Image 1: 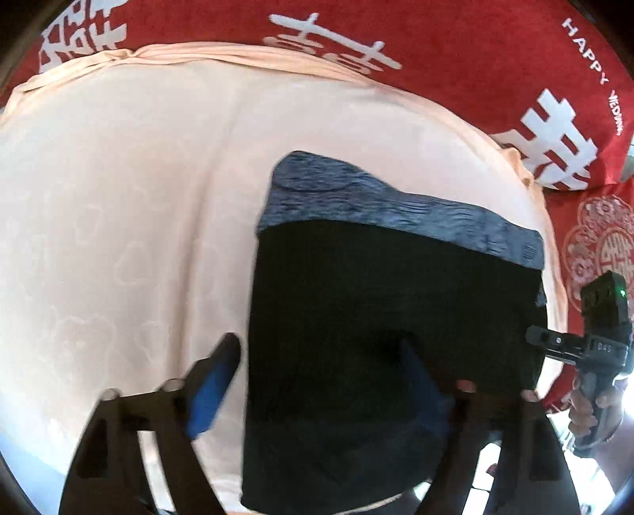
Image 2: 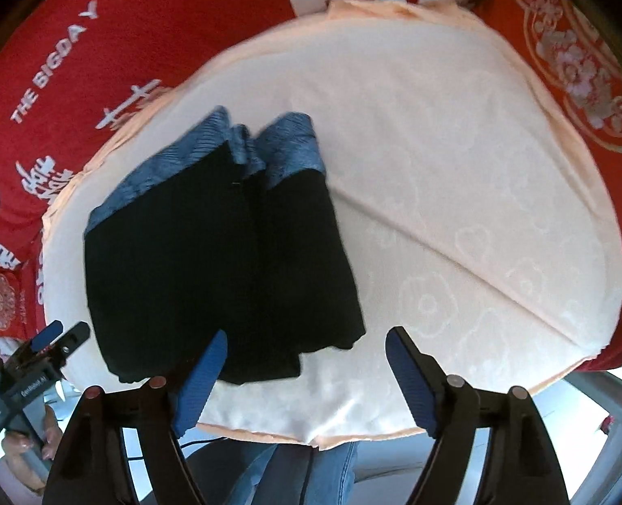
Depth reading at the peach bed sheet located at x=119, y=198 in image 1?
The depth is 5 inches.
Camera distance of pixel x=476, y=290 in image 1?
About 5 inches.
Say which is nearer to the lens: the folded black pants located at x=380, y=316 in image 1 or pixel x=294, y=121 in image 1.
The folded black pants located at x=380, y=316 in image 1 is closest.
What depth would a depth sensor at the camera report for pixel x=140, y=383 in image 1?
It's about 5 inches away.
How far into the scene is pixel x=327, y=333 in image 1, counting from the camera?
Around 4 inches.
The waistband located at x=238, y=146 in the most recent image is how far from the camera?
Roughly 6 inches.
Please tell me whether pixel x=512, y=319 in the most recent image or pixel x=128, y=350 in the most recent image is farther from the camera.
It would be pixel x=128, y=350 in the most recent image.
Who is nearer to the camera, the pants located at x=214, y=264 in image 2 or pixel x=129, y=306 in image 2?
Pretty sure it's the pants located at x=214, y=264 in image 2.
